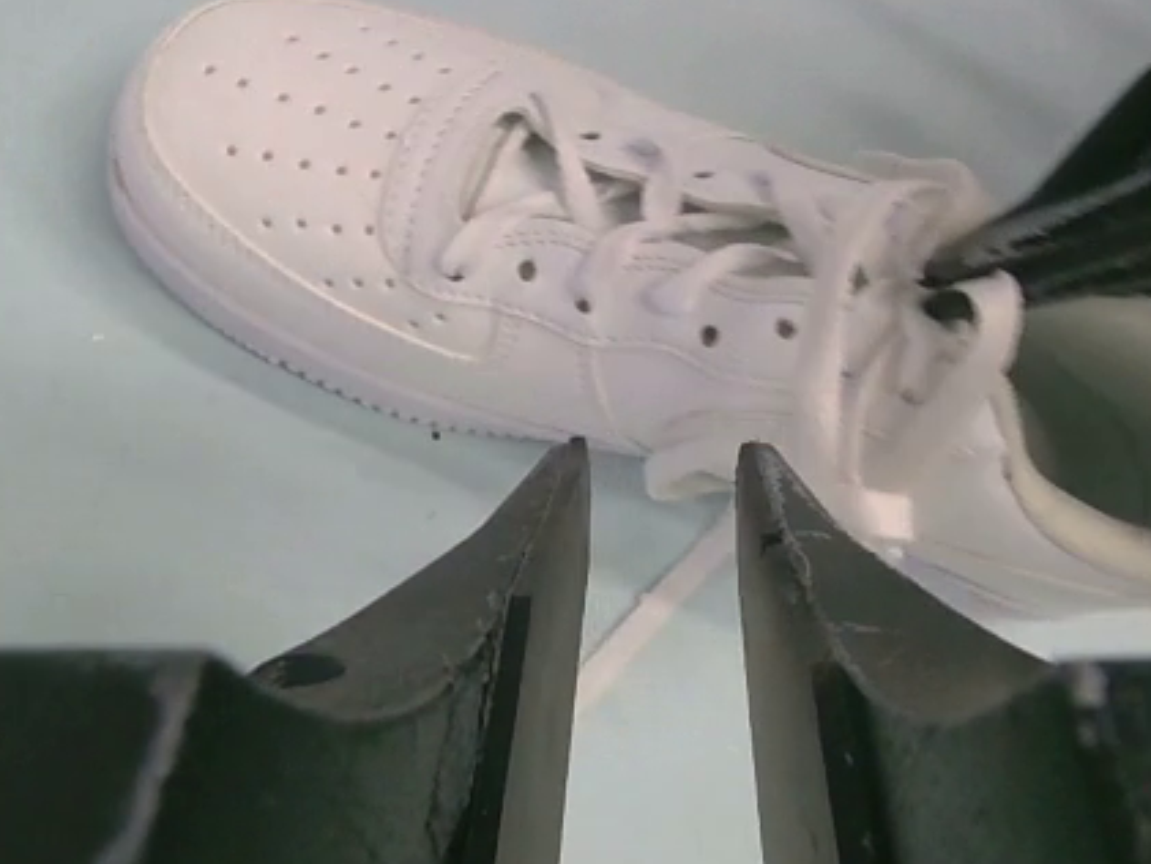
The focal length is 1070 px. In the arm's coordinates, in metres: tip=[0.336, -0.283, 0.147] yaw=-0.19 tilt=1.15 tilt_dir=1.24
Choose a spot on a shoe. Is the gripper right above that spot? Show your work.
Shoe: at (422, 211)
Spot straight below the gripper: (507, 535)
Error right in the image ≈ -0.030 m
Error up in the image ≈ 0.058 m
Image right, in the arm's axes = (cos(yaw), sin(yaw)) = (cos(-0.19), sin(-0.19)) = (0.982, -0.189)
Image up, in the arm's axes = (-sin(yaw), cos(yaw)) = (0.189, 0.982)
Move = error right · image right + error up · image up = -0.030 · (0.982, -0.189) + 0.058 · (0.189, 0.982) = (-0.018, 0.063) m
Target = tip + move = (0.336, -0.283) + (-0.018, 0.063) = (0.318, -0.220) m
Length of the move = √((-0.018)² + 0.063²) = 0.066 m
Lined up (within 0.02 m)? 0.066 ≥ 0.02, so no
